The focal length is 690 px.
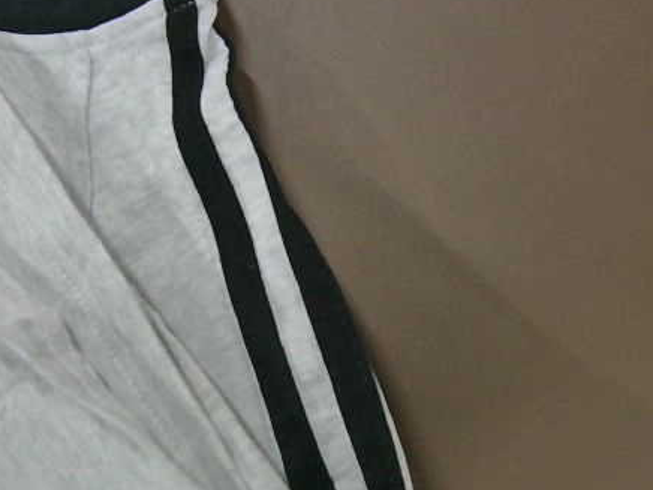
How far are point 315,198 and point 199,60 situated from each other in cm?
6.2

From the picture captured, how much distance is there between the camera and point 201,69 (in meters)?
0.234

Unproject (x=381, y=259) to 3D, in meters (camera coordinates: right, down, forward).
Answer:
(0.017, 0.005, 0.217)

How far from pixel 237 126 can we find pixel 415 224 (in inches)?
2.63

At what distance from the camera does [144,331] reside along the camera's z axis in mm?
218

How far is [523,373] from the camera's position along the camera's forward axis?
206mm

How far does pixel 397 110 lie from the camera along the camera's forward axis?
222mm

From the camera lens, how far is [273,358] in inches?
8.44

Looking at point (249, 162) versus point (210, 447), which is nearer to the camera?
point (210, 447)

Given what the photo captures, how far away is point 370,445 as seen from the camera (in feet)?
0.657

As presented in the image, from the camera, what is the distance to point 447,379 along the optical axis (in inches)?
8.26

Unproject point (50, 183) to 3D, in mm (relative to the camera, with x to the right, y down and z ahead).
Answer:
(-94, -21, 234)

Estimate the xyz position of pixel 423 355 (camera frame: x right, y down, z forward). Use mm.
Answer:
(30, 34, 212)

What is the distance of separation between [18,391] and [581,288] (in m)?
0.181

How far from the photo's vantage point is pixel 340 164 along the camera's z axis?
0.223 meters

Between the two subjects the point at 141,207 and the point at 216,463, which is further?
the point at 141,207

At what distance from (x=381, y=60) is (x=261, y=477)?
13.4 cm

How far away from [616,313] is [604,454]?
0.041m

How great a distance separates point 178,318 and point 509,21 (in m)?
0.140

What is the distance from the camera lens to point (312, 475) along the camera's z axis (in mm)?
201

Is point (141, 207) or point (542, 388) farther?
point (141, 207)
